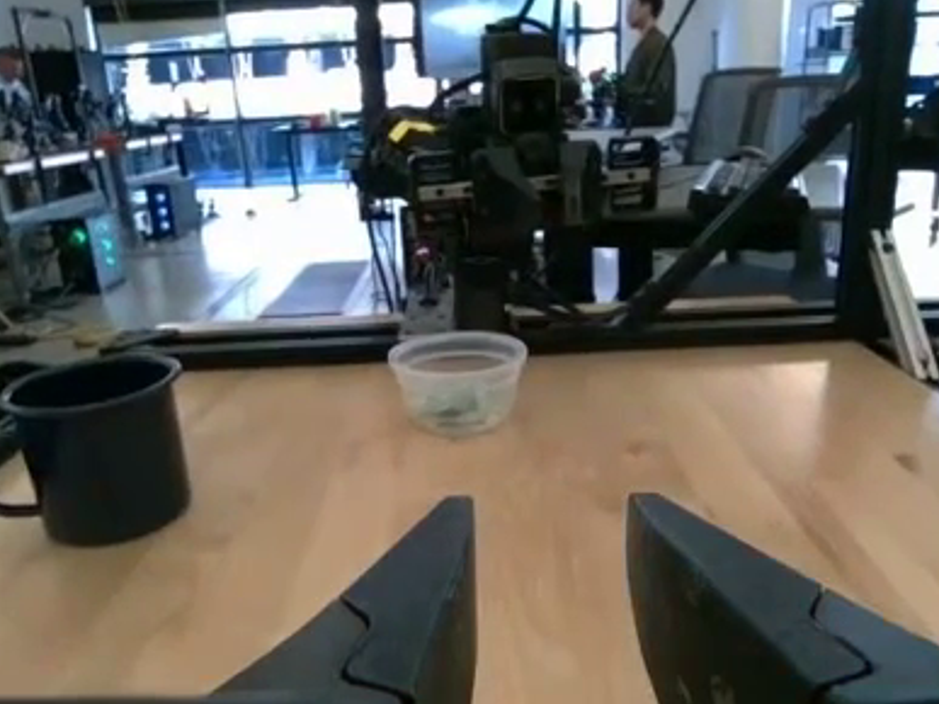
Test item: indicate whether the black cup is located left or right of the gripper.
left

